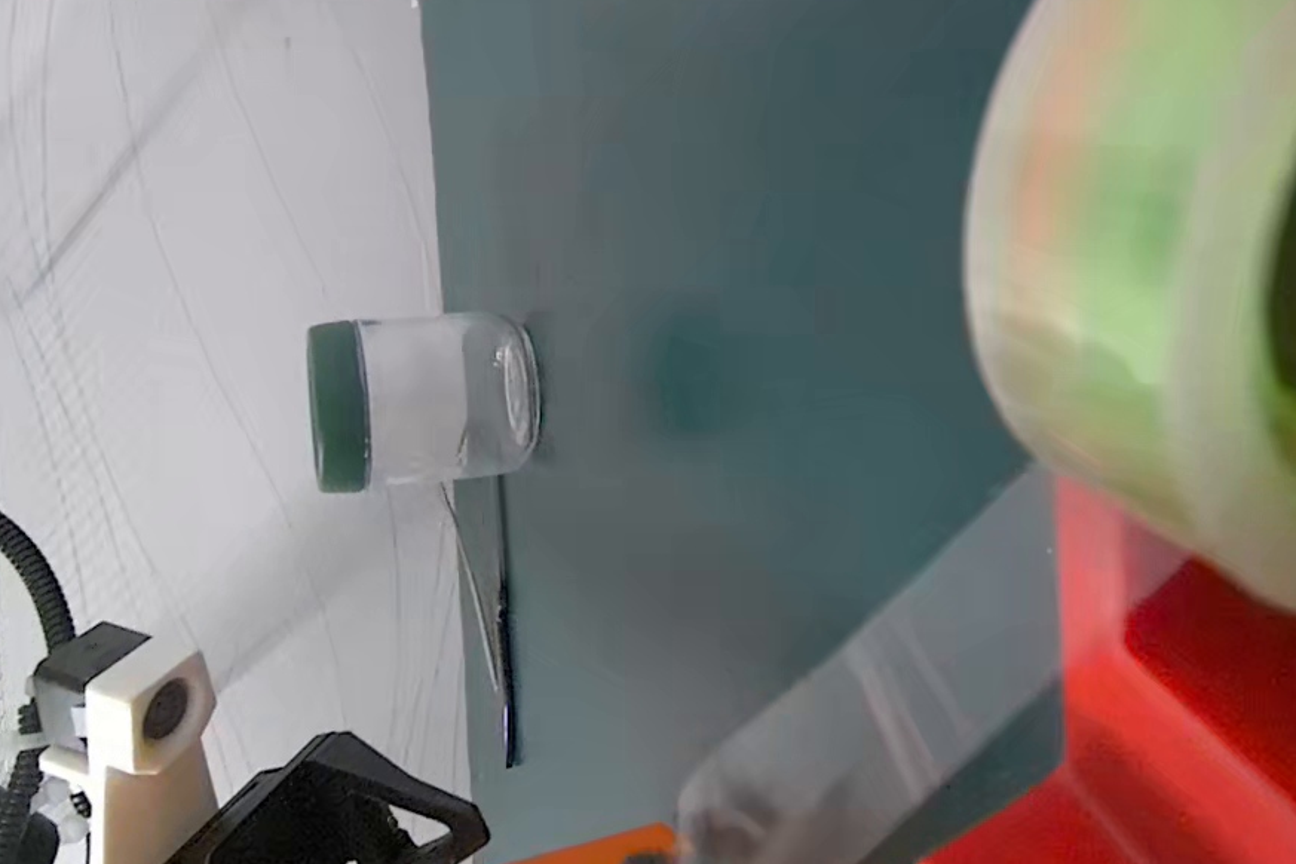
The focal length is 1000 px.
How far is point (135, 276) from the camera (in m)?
0.77
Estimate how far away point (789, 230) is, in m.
0.27
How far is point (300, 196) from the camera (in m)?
0.81
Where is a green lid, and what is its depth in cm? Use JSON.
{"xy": [333, 342], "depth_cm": 50.3}
